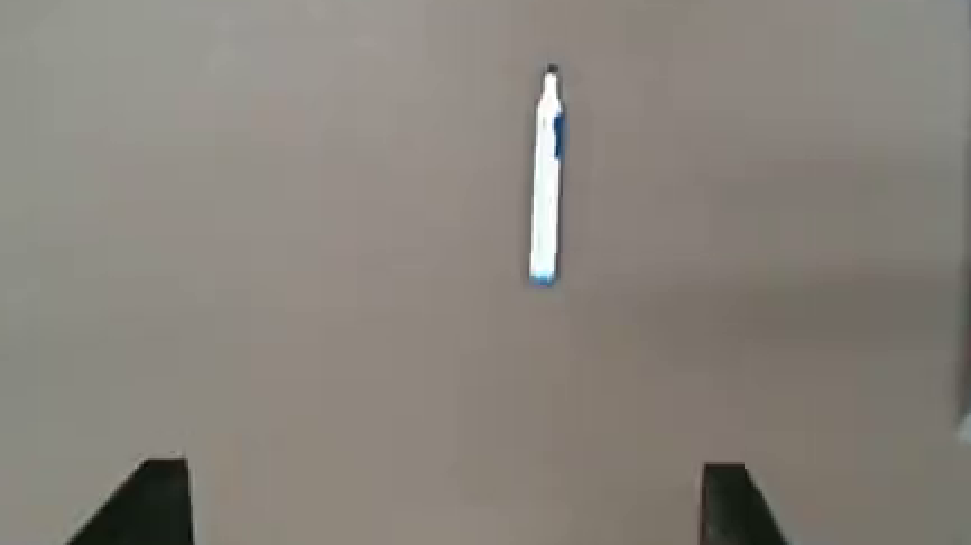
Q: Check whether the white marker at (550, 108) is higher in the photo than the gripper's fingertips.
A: Yes.
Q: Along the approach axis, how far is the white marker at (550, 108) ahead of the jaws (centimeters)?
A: The approach-axis offset between the TCP and the white marker at (550, 108) is 39.5 centimeters.
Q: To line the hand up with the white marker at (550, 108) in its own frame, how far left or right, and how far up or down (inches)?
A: In the gripper's frame, pointing the fingers straight at the white marker at (550, 108) calls for a shift of 1.4 inches right and 2.1 inches up.
